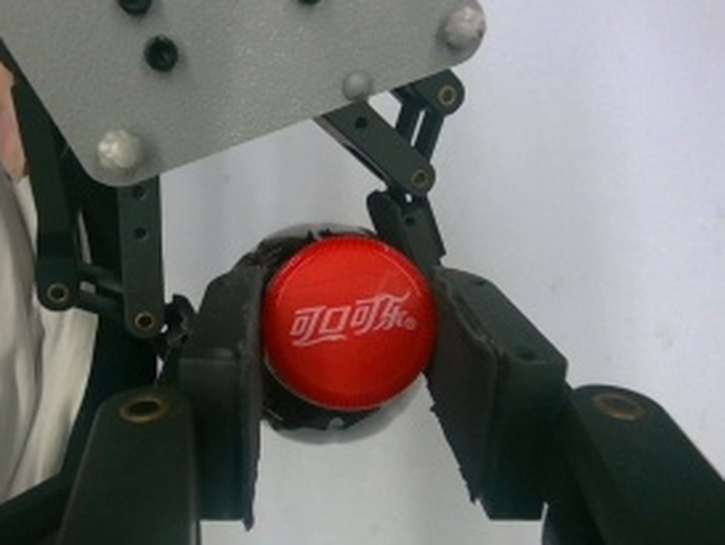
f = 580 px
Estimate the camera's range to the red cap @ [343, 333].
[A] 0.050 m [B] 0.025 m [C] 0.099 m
[C]

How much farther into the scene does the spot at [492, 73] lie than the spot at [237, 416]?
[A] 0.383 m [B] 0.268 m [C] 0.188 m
[B]

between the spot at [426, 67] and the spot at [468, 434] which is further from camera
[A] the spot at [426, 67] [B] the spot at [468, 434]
[A]

